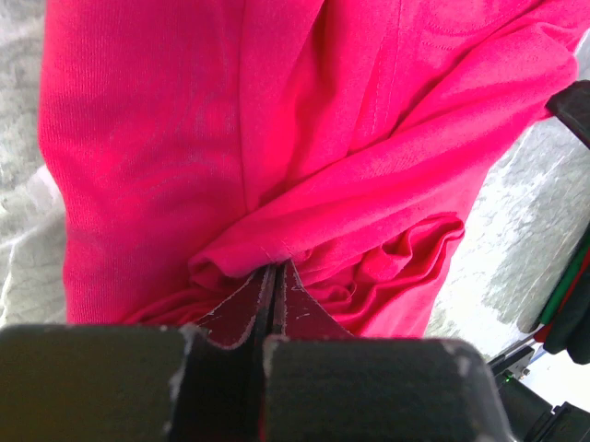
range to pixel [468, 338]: 14.5 inches
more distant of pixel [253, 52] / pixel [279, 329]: pixel [253, 52]
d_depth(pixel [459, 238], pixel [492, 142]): 1.8 inches
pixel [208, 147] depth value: 4.7 inches
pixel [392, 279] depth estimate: 7.6 inches
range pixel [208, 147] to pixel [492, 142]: 5.3 inches
